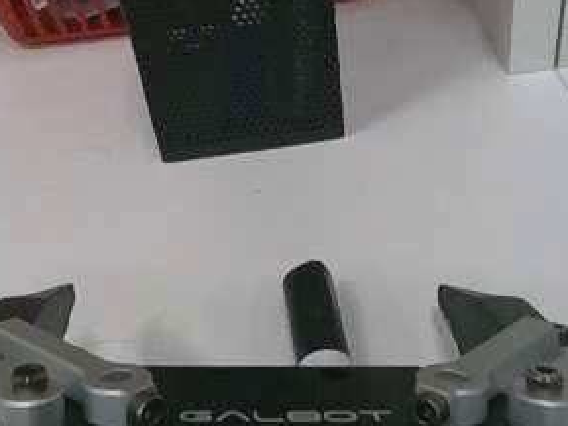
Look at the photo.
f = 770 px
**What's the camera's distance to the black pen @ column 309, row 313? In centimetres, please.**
Roughly 22.3 centimetres.

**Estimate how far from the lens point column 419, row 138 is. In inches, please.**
Roughly 11.5 inches.

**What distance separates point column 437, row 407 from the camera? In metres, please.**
Roughly 0.126 metres.

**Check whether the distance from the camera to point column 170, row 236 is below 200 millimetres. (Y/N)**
N.

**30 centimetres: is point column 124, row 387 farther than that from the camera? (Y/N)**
N.

